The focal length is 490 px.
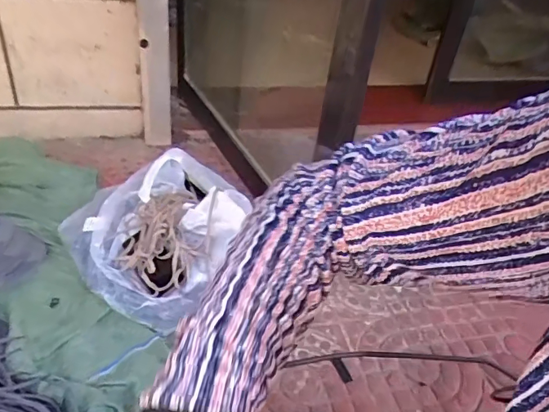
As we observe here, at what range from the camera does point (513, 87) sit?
7.498ft

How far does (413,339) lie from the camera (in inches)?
41.41

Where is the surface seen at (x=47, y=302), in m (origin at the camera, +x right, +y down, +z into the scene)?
(-0.477, 0.202, 1.021)

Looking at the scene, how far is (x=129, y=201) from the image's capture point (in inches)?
45.41

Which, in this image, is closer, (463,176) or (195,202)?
(463,176)

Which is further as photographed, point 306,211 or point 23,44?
point 23,44

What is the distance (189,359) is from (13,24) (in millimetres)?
1330

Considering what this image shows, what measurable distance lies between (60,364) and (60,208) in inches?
19.46

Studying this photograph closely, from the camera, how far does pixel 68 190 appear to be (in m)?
1.299

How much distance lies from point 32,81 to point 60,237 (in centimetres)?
56.9

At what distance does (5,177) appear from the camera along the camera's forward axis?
4.200 feet

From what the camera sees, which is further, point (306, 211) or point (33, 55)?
point (33, 55)

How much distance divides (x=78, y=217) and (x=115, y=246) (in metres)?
0.144

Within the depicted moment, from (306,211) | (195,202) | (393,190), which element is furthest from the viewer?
(195,202)

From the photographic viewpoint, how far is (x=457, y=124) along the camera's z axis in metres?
0.269

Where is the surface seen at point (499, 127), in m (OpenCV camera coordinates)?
(0.111, -0.039, 0.240)

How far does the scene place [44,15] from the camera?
1.269 m

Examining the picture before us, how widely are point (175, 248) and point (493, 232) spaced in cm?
87.0

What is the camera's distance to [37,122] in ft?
4.705

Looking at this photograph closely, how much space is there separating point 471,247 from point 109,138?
1.436 meters

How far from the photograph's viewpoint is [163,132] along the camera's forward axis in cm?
158.1

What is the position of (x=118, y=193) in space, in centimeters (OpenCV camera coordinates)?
(-38.7, -3.1, 120.7)

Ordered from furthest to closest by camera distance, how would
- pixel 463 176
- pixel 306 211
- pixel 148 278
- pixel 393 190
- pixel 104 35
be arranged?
pixel 104 35, pixel 148 278, pixel 306 211, pixel 393 190, pixel 463 176
